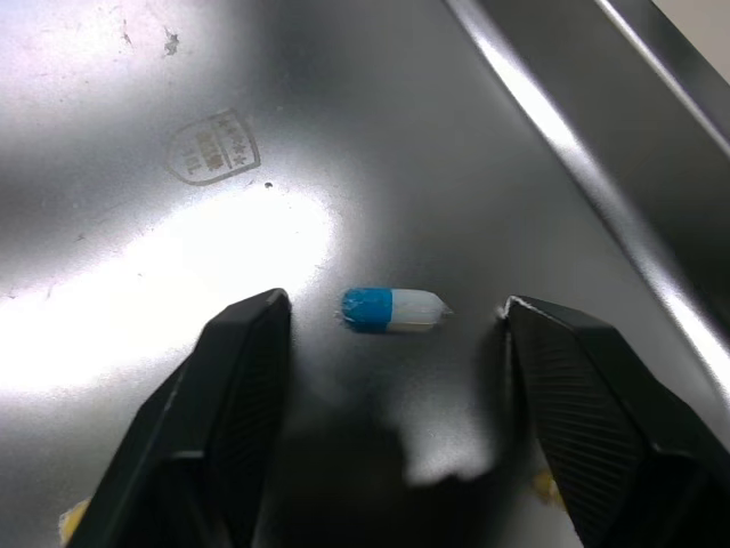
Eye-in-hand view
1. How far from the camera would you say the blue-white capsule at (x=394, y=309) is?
Maybe 99 mm.
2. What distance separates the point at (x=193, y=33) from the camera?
Somewhere near 127 mm.
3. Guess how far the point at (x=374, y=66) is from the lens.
Estimated at 128 mm.
